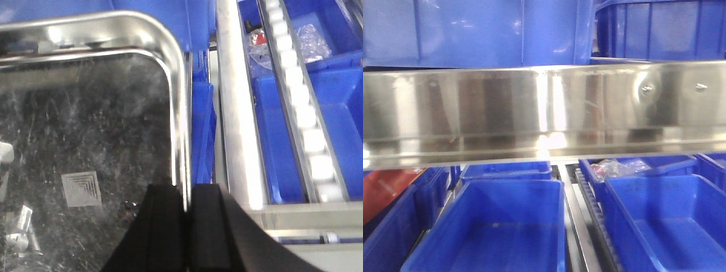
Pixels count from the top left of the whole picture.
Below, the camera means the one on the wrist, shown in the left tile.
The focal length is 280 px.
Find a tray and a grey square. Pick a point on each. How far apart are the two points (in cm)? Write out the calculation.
Tray: at (91, 125), depth ~ 16.3 cm
Grey square: at (81, 188), depth ~ 15.4 cm
Difference across the image ~ 3.5 cm
Depth difference = 16.3 - 15.4 = 0.9 cm
Straight-line distance = sqrt(difference across the image**2 + depth difference**2) = sqrt(3.5**2 + 0.9**2) = 3.6 cm
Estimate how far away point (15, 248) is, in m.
0.172
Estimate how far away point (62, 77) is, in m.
0.174
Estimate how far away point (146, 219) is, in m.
0.090
